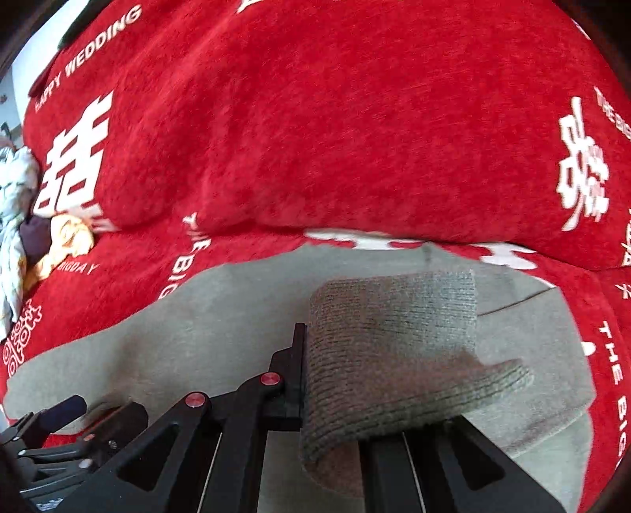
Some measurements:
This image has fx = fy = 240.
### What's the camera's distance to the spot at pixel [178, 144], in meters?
0.230 meters

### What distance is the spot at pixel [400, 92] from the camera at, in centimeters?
17.1 centimeters

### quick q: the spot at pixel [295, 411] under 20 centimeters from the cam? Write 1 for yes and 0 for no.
1

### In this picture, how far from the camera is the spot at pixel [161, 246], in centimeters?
35.3 centimeters

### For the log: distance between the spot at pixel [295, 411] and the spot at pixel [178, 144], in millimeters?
292 millimeters

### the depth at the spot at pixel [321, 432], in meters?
0.059 meters

